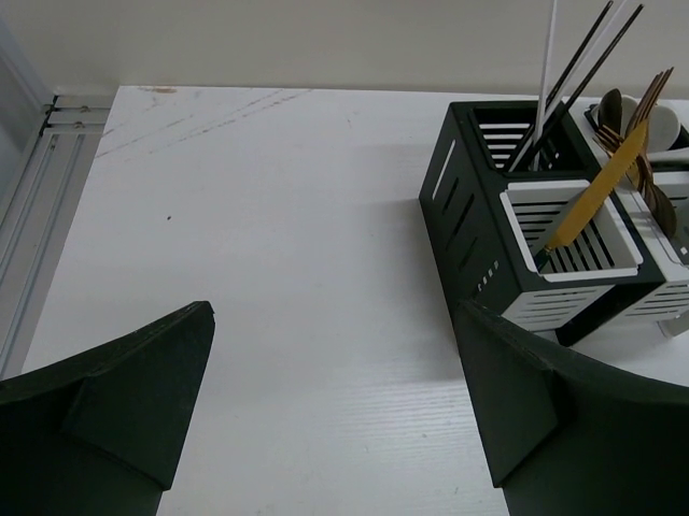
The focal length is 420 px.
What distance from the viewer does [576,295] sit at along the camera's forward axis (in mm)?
291

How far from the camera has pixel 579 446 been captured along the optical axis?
0.226 ft

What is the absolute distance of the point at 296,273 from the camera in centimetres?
41.2

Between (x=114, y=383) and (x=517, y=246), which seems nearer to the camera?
(x=114, y=383)

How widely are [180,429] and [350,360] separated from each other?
10.13 inches

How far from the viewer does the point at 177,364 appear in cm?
11.8

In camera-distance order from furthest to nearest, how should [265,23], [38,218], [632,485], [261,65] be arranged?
[261,65], [265,23], [38,218], [632,485]

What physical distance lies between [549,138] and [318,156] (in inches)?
9.76

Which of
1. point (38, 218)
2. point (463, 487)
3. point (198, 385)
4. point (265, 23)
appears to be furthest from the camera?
point (265, 23)

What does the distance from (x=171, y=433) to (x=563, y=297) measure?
0.880ft

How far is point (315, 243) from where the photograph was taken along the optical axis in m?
0.432

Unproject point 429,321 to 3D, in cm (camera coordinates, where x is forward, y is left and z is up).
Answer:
(39.5, -7.6, -5.4)

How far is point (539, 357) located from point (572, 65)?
35.4 centimetres

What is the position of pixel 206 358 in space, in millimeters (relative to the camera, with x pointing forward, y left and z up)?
(143, 48, -32)

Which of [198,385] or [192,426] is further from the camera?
[192,426]

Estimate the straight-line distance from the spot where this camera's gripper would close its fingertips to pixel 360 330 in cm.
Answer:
24.0

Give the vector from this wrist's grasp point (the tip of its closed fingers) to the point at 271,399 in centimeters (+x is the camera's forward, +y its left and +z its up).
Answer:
(19.8, 5.7, -9.6)

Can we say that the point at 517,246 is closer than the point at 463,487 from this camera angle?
Yes

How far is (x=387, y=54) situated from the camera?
529 millimetres

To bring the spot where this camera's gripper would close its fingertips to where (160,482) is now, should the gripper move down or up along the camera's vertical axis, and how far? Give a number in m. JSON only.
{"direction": "down", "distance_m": 0.040}

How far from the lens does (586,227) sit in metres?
0.333

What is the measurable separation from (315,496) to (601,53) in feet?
1.373

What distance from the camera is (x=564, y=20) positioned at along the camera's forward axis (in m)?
0.509

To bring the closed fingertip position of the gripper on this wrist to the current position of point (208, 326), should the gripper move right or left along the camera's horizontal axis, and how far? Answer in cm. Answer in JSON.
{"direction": "left", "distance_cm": 4.2}

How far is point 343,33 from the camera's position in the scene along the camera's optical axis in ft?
1.645

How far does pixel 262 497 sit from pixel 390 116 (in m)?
0.447

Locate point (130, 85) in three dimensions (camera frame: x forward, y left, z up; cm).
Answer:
(53.7, 27.9, 23.0)
